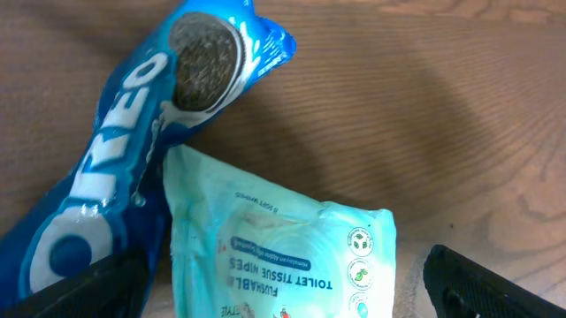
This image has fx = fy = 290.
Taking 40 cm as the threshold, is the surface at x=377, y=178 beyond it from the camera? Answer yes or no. No
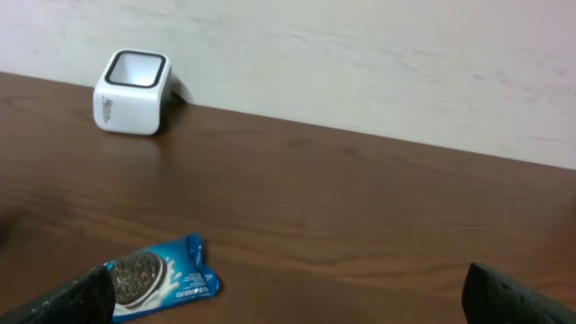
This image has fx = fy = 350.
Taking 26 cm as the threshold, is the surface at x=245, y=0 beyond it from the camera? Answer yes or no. Yes
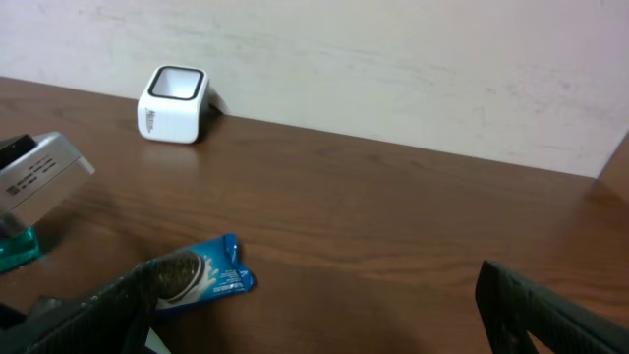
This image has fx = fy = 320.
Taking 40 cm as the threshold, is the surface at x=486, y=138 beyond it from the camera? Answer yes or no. Yes
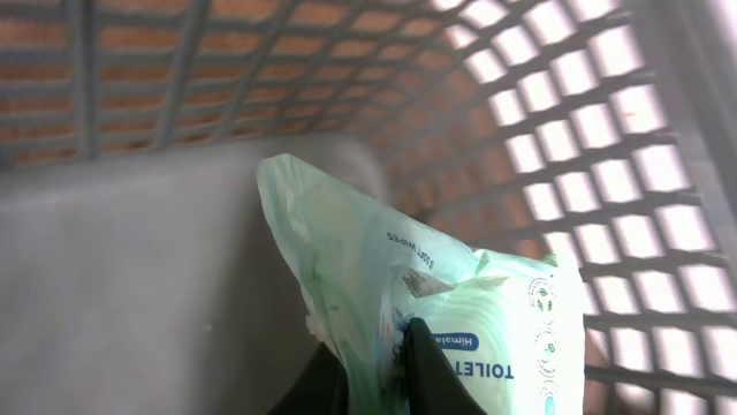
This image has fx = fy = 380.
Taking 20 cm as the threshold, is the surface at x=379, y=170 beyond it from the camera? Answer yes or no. Yes
